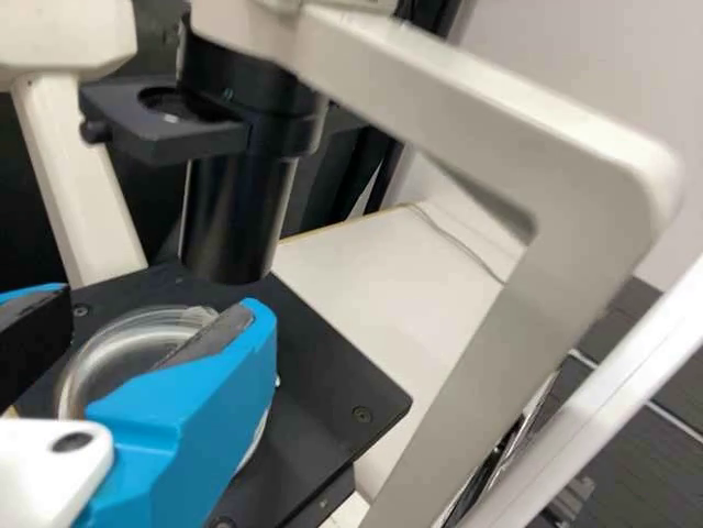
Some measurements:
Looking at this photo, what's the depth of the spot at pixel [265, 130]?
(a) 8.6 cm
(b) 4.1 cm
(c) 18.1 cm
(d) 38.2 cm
(c) 18.1 cm
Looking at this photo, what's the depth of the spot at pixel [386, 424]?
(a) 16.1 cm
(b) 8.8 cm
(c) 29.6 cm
(c) 29.6 cm
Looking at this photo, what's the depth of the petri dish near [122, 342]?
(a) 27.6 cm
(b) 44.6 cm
(a) 27.6 cm
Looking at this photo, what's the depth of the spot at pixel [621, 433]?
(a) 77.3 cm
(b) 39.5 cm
(b) 39.5 cm
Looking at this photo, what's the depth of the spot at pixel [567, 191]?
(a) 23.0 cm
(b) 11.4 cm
(b) 11.4 cm
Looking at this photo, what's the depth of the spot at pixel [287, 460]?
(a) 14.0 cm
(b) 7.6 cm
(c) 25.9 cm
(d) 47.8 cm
(c) 25.9 cm
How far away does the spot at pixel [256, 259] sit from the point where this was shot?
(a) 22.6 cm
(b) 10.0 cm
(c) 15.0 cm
(a) 22.6 cm
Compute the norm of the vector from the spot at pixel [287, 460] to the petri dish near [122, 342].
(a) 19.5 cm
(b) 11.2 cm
(b) 11.2 cm
